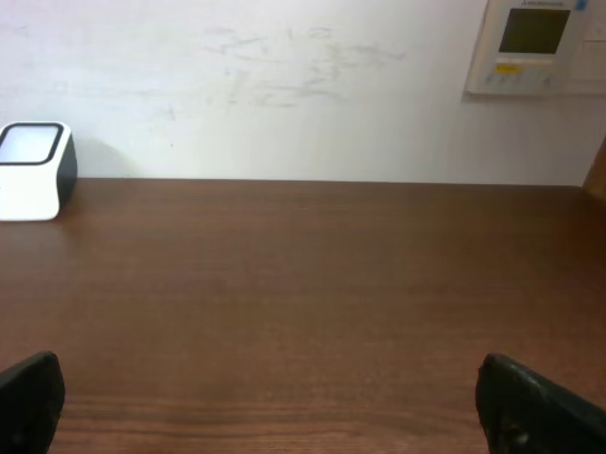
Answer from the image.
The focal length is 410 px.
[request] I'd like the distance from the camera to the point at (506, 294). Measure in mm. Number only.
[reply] 430
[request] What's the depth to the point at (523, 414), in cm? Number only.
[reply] 8.2
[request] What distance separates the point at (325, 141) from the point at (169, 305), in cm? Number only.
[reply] 35.6
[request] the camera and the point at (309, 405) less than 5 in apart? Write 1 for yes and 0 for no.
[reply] 0
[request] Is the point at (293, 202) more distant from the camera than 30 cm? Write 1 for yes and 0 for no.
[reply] 1
